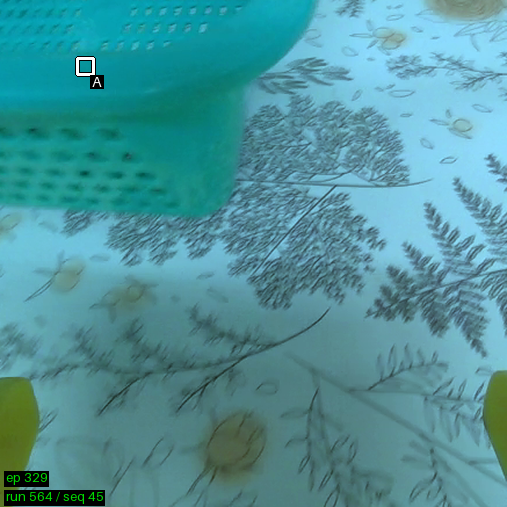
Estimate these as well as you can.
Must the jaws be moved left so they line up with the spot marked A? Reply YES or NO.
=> YES
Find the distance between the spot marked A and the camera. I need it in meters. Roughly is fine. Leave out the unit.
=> 0.08
